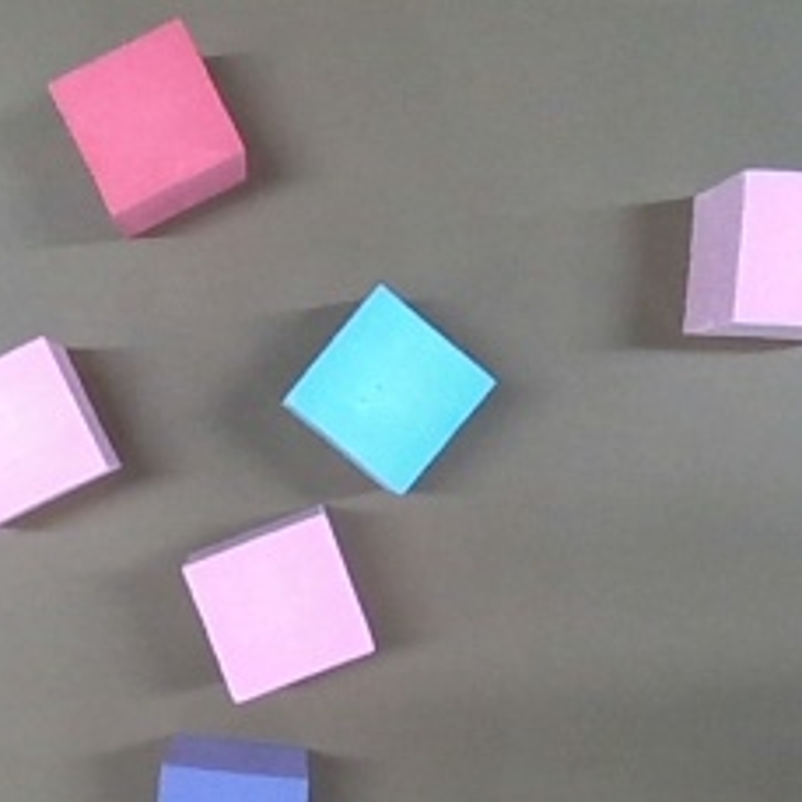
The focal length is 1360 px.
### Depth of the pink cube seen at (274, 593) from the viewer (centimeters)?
54.8 cm

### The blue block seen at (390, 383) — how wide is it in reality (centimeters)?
6.1 cm

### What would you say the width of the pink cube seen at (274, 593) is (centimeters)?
6.1 cm

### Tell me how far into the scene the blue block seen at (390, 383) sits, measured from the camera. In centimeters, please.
54.1 cm

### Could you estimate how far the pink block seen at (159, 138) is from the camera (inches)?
21.2 in

